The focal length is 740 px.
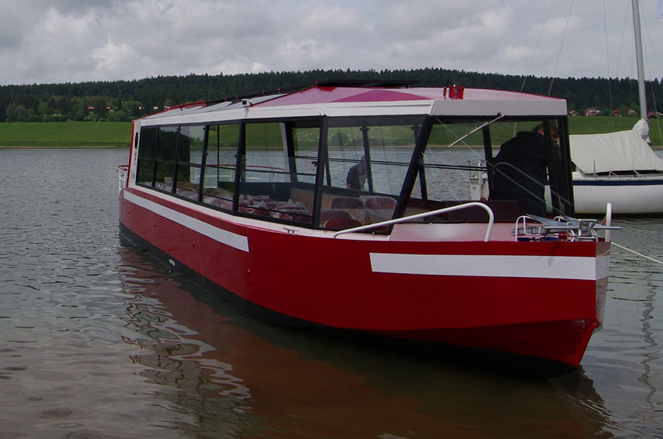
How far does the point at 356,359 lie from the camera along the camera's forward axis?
7.46m

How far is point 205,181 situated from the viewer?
33.9ft

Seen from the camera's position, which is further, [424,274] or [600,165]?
[600,165]

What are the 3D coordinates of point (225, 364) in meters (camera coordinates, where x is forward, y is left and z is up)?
(7.48, 1.07, -1.46)

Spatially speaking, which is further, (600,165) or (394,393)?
(600,165)

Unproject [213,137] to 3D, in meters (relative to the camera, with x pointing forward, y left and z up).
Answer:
(10.21, 1.63, 1.14)

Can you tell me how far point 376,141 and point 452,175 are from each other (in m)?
0.84

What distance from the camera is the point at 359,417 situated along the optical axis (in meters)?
6.05

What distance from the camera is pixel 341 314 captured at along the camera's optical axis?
7.31m

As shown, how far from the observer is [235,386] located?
6.81 meters

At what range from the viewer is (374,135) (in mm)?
7471

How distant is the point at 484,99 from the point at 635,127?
18.9m

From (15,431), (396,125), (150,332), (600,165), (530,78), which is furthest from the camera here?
(530,78)

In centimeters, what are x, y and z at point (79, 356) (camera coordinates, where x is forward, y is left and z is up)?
(768, 262, -142)

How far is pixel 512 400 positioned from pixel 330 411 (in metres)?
1.62

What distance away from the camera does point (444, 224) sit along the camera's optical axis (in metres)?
6.87

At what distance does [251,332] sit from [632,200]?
16633 mm

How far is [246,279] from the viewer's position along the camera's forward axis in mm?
8634

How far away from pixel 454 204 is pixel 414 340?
1446 millimetres

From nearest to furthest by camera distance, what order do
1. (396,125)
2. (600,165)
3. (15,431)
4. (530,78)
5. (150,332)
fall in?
1. (15,431)
2. (396,125)
3. (150,332)
4. (600,165)
5. (530,78)

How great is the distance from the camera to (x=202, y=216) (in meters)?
9.68

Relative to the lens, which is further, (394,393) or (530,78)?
(530,78)

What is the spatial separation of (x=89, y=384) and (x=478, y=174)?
4269 millimetres
